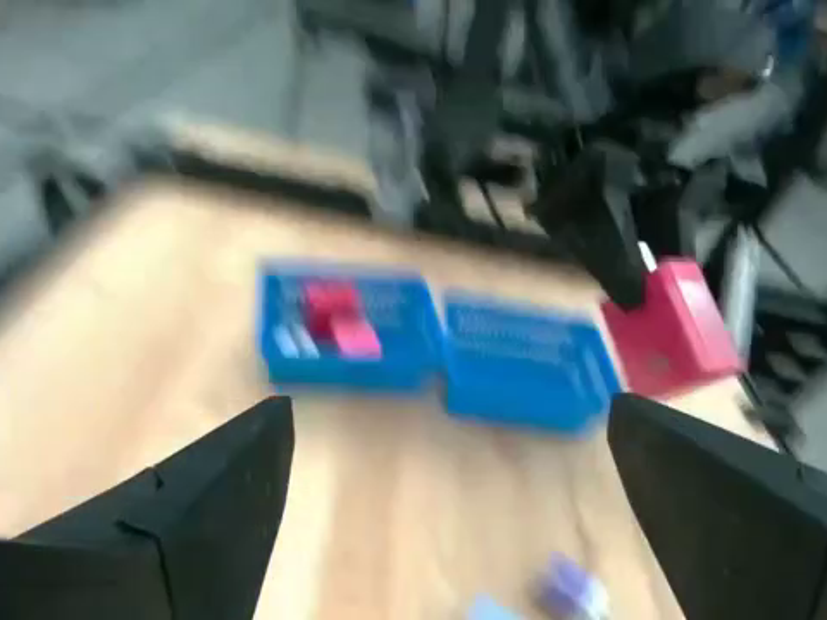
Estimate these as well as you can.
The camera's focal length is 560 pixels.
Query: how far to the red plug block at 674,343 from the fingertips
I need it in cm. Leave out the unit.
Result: 18.2
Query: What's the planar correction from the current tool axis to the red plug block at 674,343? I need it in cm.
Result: 11.4 to the right / 4.2 down
